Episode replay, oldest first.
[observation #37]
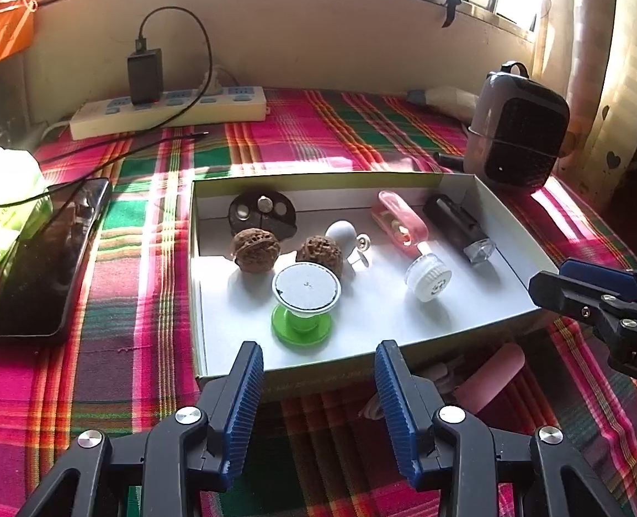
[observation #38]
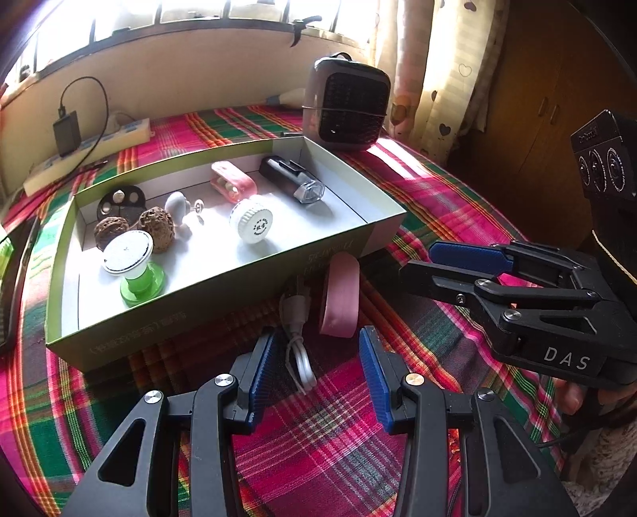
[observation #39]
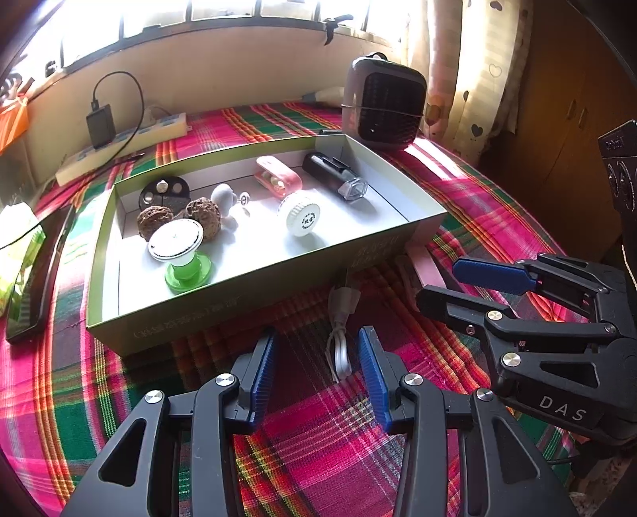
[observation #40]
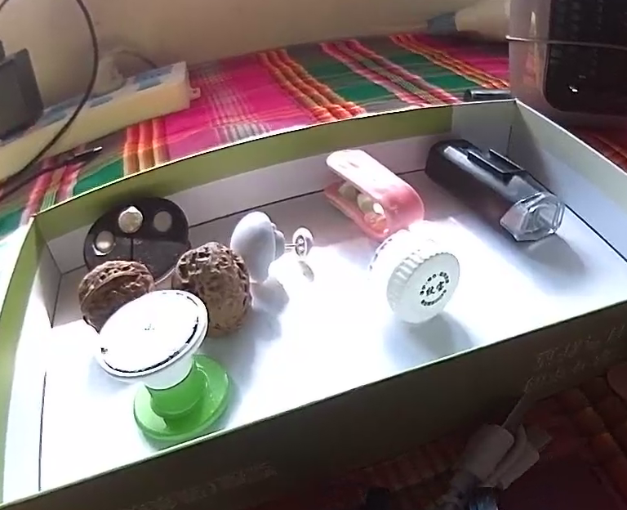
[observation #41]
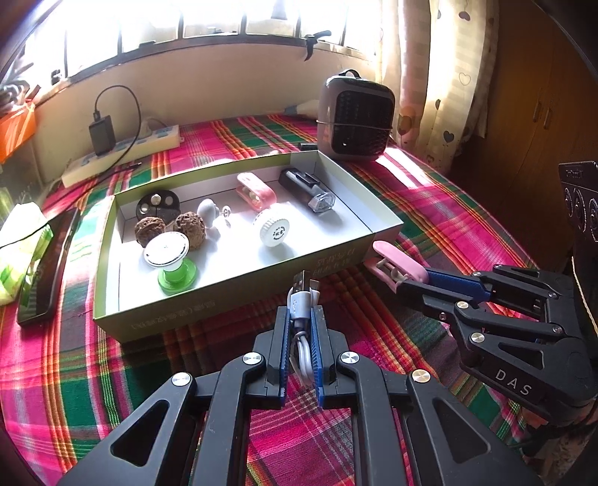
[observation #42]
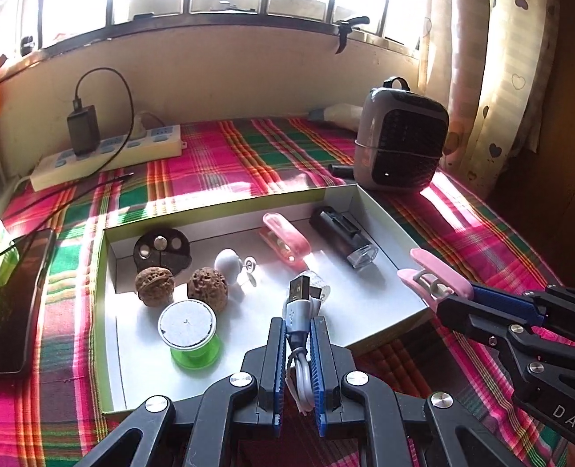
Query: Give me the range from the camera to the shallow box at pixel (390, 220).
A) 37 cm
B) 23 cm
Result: B) 23 cm
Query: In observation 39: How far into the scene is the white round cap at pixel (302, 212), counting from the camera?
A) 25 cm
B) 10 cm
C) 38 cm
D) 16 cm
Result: D) 16 cm
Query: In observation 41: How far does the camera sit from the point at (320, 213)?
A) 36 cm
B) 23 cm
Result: B) 23 cm
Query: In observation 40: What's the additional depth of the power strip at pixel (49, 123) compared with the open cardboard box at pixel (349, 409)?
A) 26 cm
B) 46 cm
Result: A) 26 cm
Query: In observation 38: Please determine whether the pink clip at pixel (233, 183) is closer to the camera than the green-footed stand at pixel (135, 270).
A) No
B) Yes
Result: A) No
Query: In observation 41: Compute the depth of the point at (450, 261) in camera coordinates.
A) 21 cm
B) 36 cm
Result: A) 21 cm
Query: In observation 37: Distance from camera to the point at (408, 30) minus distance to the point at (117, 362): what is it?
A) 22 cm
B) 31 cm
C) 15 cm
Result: B) 31 cm
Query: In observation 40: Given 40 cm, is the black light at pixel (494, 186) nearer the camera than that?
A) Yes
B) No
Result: A) Yes
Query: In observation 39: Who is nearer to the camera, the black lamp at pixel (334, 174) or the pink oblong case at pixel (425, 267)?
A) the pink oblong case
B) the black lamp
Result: A) the pink oblong case
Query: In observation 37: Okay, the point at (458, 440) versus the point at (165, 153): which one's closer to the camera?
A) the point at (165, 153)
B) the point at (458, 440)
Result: B) the point at (458, 440)
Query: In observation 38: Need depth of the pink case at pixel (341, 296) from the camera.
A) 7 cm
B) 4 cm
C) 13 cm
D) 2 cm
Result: C) 13 cm
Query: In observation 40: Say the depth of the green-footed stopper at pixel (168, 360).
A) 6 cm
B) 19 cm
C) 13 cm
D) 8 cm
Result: C) 13 cm
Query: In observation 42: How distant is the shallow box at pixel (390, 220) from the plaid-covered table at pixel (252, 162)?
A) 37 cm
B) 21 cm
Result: B) 21 cm
